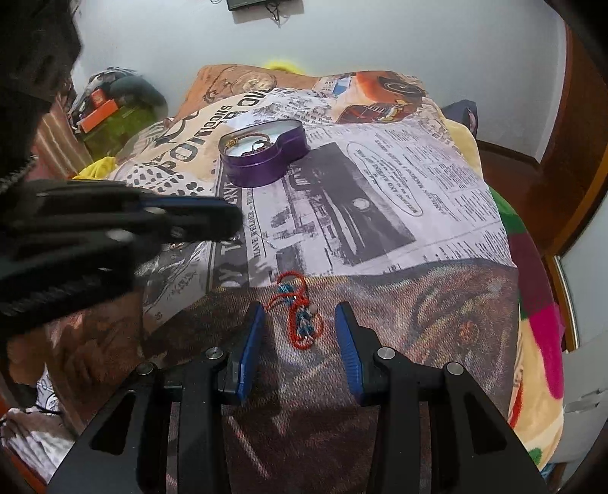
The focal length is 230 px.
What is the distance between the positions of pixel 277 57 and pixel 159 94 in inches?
35.36

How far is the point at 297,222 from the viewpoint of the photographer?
169mm

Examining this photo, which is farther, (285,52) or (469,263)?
(285,52)

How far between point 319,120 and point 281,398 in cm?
35.1

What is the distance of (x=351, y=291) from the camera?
0.416 feet

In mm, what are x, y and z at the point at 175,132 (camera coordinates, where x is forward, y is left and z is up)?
(321, 204, 201)

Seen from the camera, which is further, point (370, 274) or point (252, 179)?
point (252, 179)

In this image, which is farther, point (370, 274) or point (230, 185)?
point (230, 185)

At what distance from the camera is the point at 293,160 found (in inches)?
9.28

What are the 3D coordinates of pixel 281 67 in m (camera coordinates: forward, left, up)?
(1.088, 0.091, 1.106)

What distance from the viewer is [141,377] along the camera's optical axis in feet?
0.20

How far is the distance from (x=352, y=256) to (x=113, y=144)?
1772mm

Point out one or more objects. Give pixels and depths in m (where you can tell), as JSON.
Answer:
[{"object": "purple heart-shaped tin", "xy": [266, 159], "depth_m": 0.201}, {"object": "orange box", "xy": [99, 110]}, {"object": "printed cloth", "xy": [380, 197], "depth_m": 0.176}]

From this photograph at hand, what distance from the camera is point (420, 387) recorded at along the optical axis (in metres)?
0.06

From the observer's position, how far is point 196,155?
27.5 cm

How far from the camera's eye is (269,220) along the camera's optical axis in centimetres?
17.6

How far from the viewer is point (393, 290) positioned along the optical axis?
4.83 inches

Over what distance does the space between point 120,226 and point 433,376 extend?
0.12 meters
